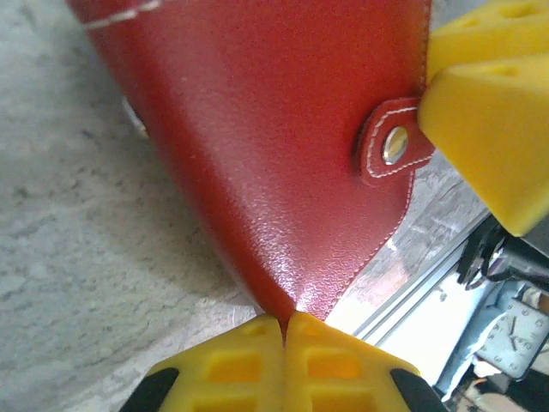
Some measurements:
Q: Estimate how far from the lens the spot at pixel (56, 111) is. Give it in millimeters. Return JSON.
A: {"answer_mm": 53}
Q: From this vantage point, how far off is the counter at (69, 239)? Give it in millimeters. Return JSON.
A: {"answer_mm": 63}
Q: Please identify which of the spot at pixel (116, 172) and the spot at pixel (173, 298) is nearest the camera. Return JSON.
A: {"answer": "spot at pixel (116, 172)"}
Q: Which is more close to camera, the spot at pixel (142, 268) or the spot at pixel (408, 160)? Return JSON.
A: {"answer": "spot at pixel (142, 268)"}
Q: From the camera, how far is the card holder at (283, 146)? Give it in millimeters. Return JSON.
A: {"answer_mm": 71}
Q: How much distance separates the camera from the spot at pixel (103, 243)? Give it in millimeters. Return JSON.
A: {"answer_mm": 68}
